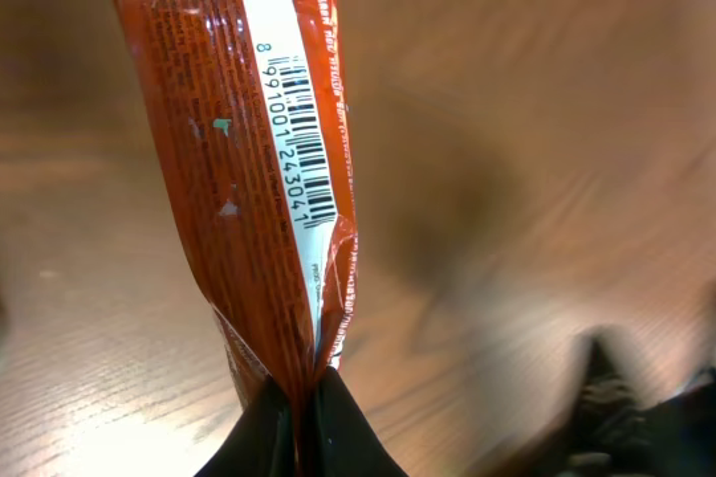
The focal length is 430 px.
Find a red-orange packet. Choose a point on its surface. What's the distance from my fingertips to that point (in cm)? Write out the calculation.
Where the fingertips would meet: pixel (293, 391), depth ≈ 9.5 cm
Red-orange packet: pixel (236, 58), depth ≈ 8.5 cm
Ahead = object depth − fingertip depth = 8.5 − 9.5 = -1.0 cm
Right of the fingertips ≈ -1.1 cm
Down from the fingertips ≈ -6.9 cm
Total distance = √(ahead² + right² + down²) = √((-1.0)² + (-1.1)² + (-6.9)²) = 7.1 cm
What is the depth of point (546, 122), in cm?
44.5
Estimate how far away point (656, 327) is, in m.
0.534
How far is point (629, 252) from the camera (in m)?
0.509
